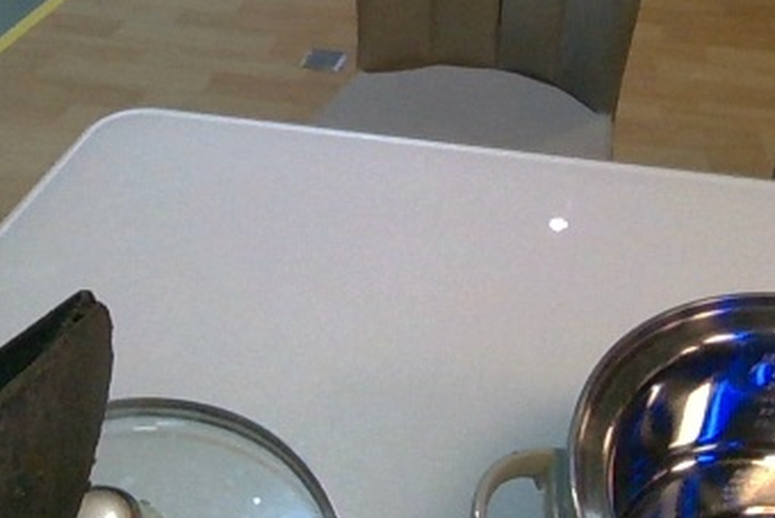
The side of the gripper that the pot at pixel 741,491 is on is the right.
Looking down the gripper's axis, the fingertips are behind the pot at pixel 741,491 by 0.21 m.
